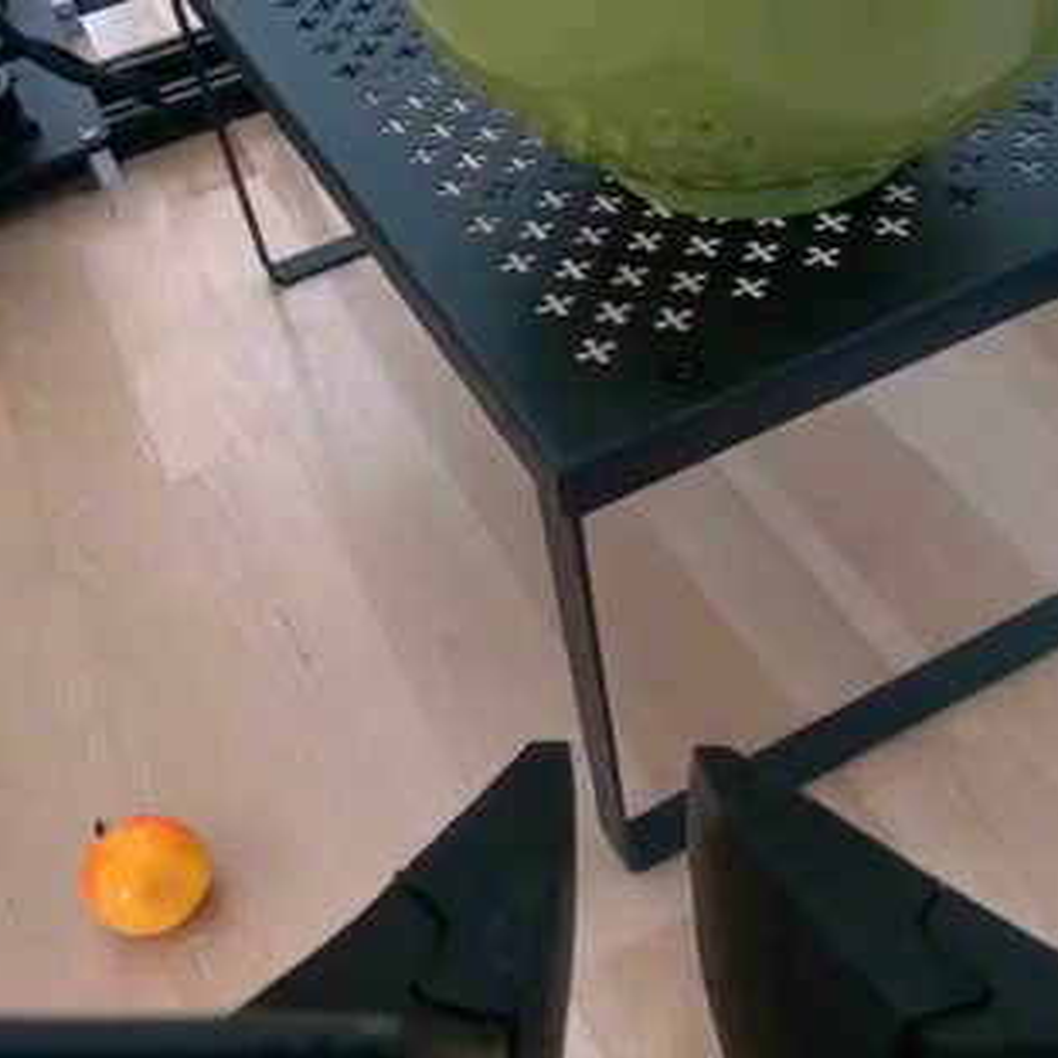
<question>Seen from the reverse side of a transparent slide of this photo, which side of the green colander is the orange-yellow fruit located at (x=144, y=872) on: left or right?</question>
<answer>right</answer>
<question>If the orange-yellow fruit located at (x=144, y=872) is tapped gently on its right side as the camera sees it, so it shifts a bit, are the green colander and the orange-yellow fruit located at (x=144, y=872) further apart or closer together afterwards?</question>
<answer>further apart</answer>
<question>Suppose the image is a map with north at the top. Is the orange-yellow fruit located at (x=144, y=872) north of the green colander?</question>
<answer>no</answer>
